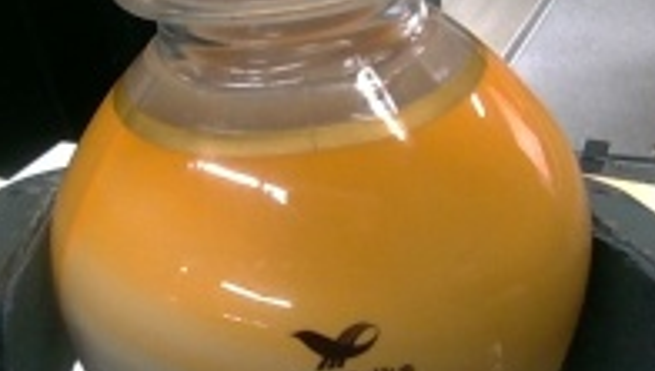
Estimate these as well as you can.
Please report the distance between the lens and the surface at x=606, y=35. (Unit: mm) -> 2095 millimeters
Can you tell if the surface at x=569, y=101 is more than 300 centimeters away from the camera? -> no
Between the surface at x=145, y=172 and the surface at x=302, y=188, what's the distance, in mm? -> 17 millimeters
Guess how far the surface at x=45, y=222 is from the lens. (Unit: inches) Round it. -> 3 inches
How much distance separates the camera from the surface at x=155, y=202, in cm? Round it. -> 7 centimeters
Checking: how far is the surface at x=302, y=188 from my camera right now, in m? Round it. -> 0.07 meters
